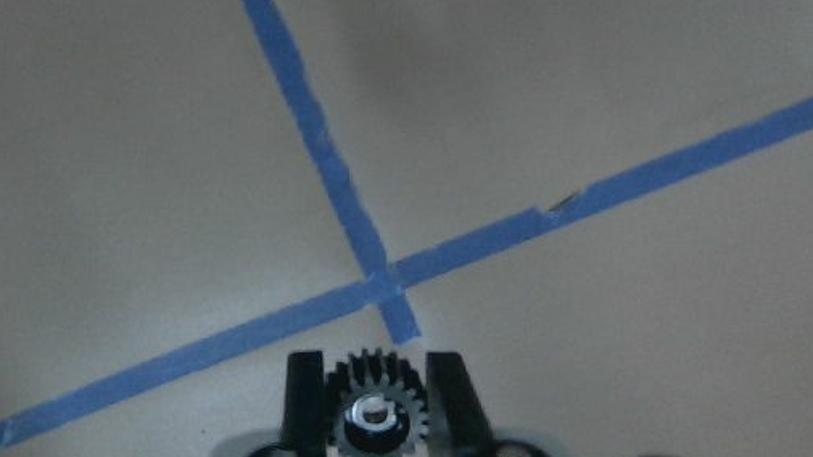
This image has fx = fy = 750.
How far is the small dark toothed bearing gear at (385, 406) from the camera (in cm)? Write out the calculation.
True span: about 1.7 cm
Opposite edges: (331, 411), (426, 403)
Span in the image = sqrt((426 - 331)^2 + (411 - 403)^2) = 95 px
Distance = focal length * true span / span in the image = 750 * 1.7 / 95 = 13.4 cm
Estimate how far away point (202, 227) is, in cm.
24.0
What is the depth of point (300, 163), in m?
0.236
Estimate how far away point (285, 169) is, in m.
0.236
